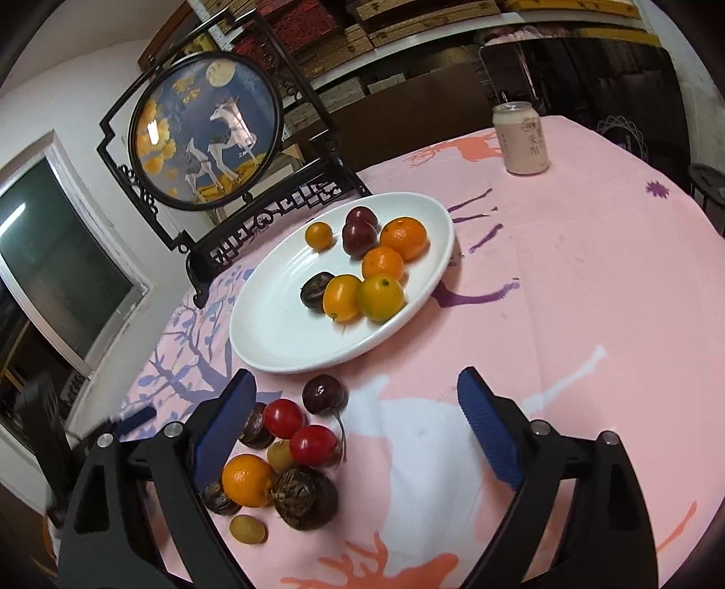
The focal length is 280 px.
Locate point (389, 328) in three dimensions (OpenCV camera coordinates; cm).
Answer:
(2.0, 2.1, 17.9)

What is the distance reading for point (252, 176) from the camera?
17.31 inches

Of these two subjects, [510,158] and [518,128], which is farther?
[510,158]

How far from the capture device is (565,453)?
2.18 inches

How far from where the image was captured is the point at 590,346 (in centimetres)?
12.4

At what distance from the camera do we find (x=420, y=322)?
0.213m

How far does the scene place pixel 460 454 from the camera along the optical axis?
0.129 meters

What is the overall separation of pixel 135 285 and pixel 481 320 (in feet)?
5.031

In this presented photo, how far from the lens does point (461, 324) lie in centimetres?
19.2

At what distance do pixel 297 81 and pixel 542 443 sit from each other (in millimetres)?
521

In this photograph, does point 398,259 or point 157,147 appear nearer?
point 398,259

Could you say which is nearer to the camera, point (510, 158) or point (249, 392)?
point (249, 392)

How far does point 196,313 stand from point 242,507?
41.4 centimetres

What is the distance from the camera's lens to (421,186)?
1.263 ft

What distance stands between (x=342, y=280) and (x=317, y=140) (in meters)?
0.327

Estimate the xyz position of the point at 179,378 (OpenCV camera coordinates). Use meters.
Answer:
(-0.266, 0.122, 0.339)

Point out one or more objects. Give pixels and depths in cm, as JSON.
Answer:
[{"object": "table", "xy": [589, 281], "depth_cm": 15.0}, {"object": "white plate", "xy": [272, 335], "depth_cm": 28.0}, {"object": "pink can", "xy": [521, 138], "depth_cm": 25.1}, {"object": "framed deer screen", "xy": [204, 132], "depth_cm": 37.2}, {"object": "dark cherry", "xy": [324, 394], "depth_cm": 18.0}]

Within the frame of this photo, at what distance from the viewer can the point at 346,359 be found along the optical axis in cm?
18.7
